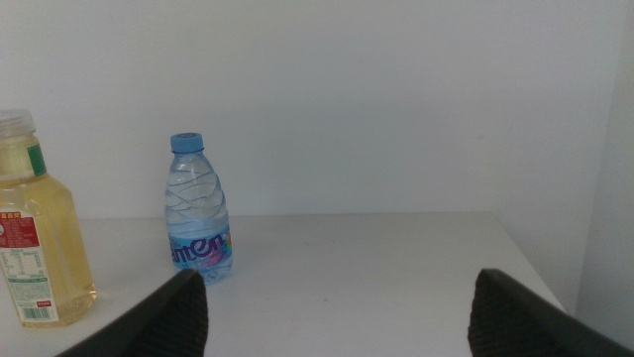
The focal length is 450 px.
Operator: Can you estimate how long the bottle at [196, 214] is? Answer in mm.
Robot: 165 mm or so.
Operator: From this photo, how wide is the bottle at [196, 214]? Answer in mm.
Robot: 62 mm
Operator: How far does the bottle at [196, 214] lie from the point of view of this shot? Answer in mm.
Robot: Around 466 mm.
